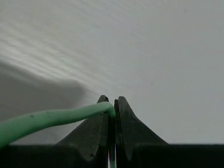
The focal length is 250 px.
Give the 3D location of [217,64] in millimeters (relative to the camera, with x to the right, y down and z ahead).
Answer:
(103, -20, 245)

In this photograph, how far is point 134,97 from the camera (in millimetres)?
194

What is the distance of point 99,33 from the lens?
0.17 m

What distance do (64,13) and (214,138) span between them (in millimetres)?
197

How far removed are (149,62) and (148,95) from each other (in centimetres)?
2.6

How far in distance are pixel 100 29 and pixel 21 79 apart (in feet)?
0.20

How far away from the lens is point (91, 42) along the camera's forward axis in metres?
0.17

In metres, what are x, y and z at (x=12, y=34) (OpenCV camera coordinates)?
(-0.056, -0.028, 0.140)

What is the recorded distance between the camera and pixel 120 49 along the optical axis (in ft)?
0.59

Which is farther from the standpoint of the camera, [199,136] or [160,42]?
[199,136]

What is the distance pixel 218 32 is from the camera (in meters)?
0.24

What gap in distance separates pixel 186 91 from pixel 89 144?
16.5 centimetres

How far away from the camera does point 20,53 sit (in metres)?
0.14

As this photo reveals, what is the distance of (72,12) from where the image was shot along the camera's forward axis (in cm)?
15.7

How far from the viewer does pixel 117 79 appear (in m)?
0.18

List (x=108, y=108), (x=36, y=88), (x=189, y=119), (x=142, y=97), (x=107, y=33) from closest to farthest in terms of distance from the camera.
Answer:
1. (x=108, y=108)
2. (x=36, y=88)
3. (x=107, y=33)
4. (x=142, y=97)
5. (x=189, y=119)

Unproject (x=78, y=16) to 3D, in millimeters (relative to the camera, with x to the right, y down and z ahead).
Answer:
(-22, -44, 159)

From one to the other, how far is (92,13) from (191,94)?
0.398 feet

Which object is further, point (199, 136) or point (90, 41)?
point (199, 136)

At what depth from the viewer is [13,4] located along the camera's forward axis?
13.8 cm

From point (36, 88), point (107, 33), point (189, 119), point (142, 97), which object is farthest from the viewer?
point (189, 119)

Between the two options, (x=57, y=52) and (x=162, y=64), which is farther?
(x=162, y=64)

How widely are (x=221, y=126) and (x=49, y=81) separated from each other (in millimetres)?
191
